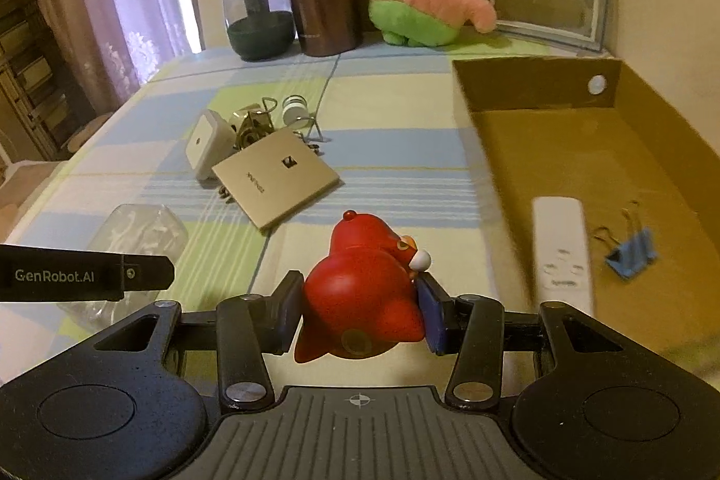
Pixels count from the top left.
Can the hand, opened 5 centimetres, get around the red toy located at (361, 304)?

Yes

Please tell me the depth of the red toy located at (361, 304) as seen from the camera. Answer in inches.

Approximately 4.6 inches

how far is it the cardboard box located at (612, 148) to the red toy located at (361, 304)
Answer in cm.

Approximately 34.9 centimetres

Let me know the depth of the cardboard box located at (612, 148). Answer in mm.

Approximately 336 millimetres

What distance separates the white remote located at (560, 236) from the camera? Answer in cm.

Approximately 24.1 centimetres

